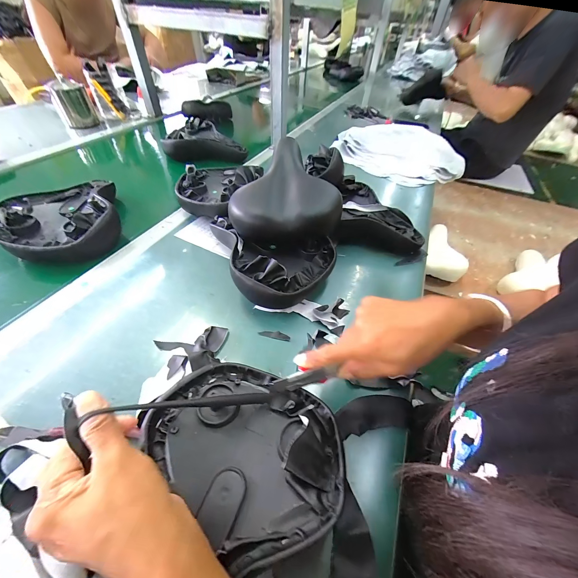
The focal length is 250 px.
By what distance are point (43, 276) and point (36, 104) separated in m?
1.123

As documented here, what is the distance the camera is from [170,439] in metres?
0.229

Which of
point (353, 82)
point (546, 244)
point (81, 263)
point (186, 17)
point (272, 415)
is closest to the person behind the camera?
point (272, 415)

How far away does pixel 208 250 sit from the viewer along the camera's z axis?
494 mm

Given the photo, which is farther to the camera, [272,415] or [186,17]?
[186,17]

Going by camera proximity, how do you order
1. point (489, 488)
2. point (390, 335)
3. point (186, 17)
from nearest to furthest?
1. point (489, 488)
2. point (390, 335)
3. point (186, 17)

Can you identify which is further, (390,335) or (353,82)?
(353,82)

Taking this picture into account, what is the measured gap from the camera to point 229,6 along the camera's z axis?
705 mm

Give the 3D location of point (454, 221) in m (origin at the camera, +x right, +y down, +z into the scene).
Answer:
(0.664, -0.271, 1.016)

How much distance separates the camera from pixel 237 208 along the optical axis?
40.7 centimetres

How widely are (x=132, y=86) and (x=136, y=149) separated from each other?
0.402 meters

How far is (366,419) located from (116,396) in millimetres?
299

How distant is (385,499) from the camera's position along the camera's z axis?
0.252 metres

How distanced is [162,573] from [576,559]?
7.56 inches

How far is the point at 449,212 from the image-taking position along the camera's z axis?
1051 millimetres

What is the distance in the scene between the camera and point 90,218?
45.4cm

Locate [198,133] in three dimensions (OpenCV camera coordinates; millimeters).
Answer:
(-301, -516, 839)

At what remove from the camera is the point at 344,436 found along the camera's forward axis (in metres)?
0.287

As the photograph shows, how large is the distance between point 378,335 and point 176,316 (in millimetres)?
298

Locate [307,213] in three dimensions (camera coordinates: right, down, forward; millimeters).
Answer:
(29, -117, 394)

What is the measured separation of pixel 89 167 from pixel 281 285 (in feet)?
3.656

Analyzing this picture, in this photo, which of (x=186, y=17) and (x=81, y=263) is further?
(x=186, y=17)

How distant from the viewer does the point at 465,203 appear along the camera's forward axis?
112.9cm
